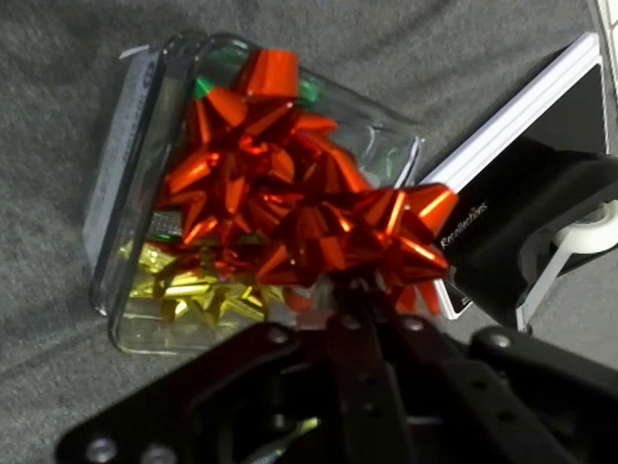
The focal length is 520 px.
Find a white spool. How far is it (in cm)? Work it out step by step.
Location: (592, 234)
Endpoints: (584, 218), (605, 251)
Apparent span = √((605 − 584)² + (251 − 218)²) = 39 px
Physical span ≈ 2.6 cm
Depth = focal length × physical span ÷ apparent span = 520 × 2.6 ÷ 39 = 34.7 cm
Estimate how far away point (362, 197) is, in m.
0.149
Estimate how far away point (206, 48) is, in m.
0.153
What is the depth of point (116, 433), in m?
0.088
